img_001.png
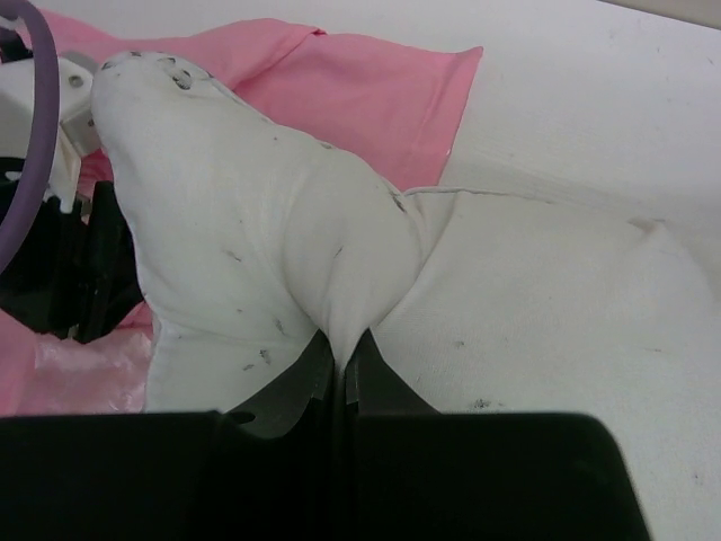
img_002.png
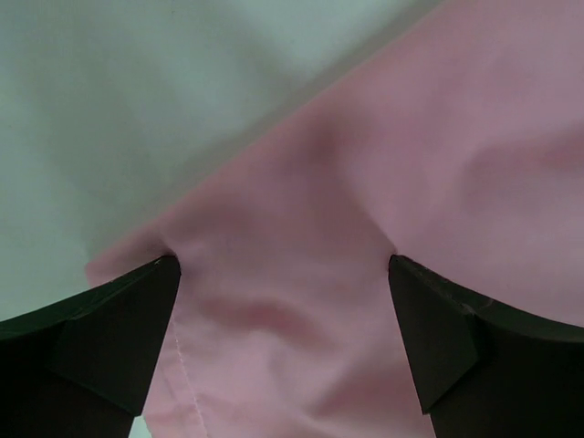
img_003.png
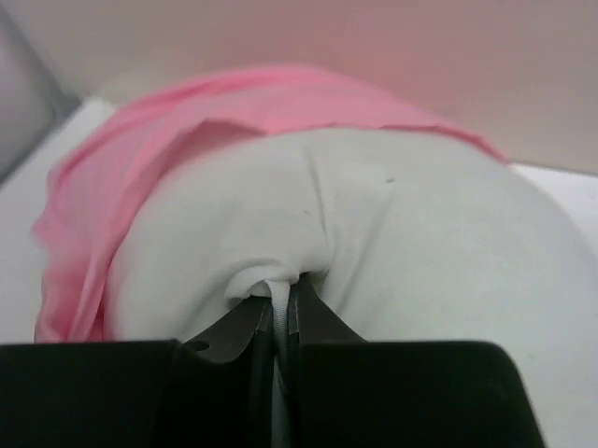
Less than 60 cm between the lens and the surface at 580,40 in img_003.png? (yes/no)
yes
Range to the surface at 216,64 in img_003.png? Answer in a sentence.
The camera is 51.5 cm from the surface at 216,64 in img_003.png.
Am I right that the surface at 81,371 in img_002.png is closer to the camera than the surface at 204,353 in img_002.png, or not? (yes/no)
yes
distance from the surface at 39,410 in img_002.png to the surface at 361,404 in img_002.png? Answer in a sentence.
That's roughly 14.7 cm.
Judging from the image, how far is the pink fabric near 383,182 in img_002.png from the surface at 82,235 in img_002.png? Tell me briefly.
Around 12.2 cm.
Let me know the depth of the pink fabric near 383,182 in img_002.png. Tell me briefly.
Maybe 14.0 cm.
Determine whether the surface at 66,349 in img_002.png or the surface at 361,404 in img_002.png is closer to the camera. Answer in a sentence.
That's the surface at 66,349 in img_002.png.
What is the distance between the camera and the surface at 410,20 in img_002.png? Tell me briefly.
Maybe 11.8 cm.
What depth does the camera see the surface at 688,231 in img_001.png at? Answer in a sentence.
I'd say 35.7 cm.
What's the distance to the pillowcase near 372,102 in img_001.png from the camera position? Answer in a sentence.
The camera is 40.7 cm from the pillowcase near 372,102 in img_001.png.
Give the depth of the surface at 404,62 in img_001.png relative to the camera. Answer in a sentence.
It's 41.5 cm away.
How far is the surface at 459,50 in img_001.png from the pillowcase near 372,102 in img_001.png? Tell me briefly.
Straight line: 9.7 cm.
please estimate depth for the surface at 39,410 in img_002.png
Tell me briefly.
7.2 cm or so.
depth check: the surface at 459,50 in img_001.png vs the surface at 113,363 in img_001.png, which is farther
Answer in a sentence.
My answer is the surface at 459,50 in img_001.png.
